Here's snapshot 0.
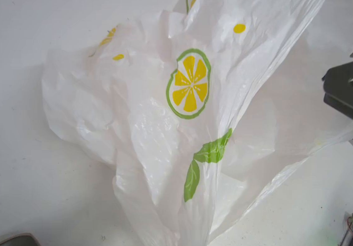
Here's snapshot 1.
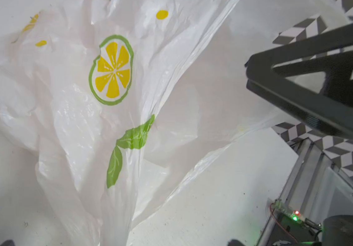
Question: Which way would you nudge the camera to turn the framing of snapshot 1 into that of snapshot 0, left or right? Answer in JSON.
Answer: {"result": "left"}

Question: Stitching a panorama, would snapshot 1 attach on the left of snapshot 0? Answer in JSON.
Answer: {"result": "no"}

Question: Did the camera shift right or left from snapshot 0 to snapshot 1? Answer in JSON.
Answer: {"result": "right"}

